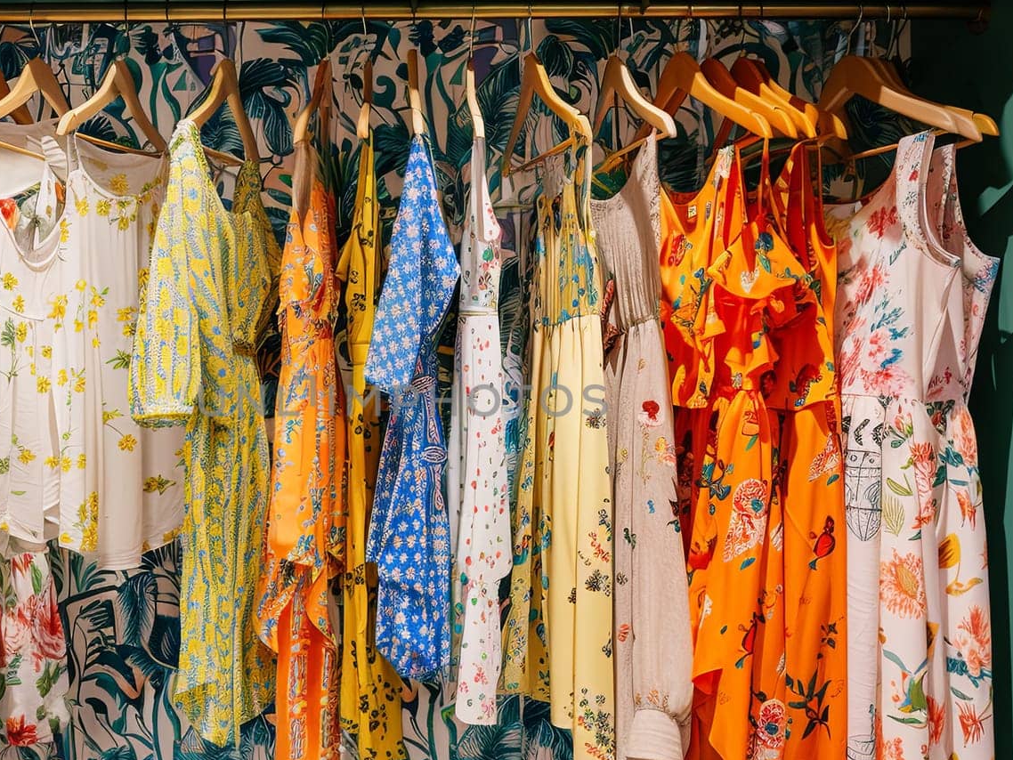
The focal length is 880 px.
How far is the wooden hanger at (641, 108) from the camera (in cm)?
138.4
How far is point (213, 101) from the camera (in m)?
1.421
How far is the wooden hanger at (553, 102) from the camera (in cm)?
137.7
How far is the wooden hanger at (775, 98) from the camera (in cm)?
140.2
